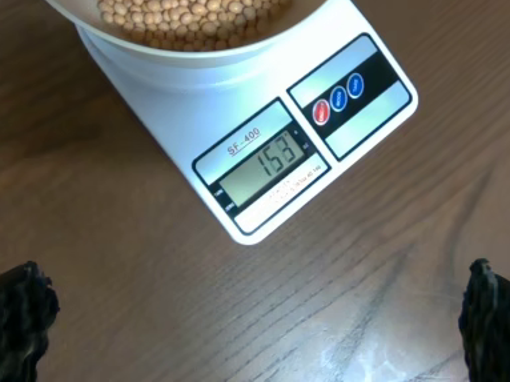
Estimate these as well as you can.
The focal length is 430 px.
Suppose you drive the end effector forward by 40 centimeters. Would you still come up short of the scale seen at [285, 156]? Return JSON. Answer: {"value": false}
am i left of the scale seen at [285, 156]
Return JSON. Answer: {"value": true}
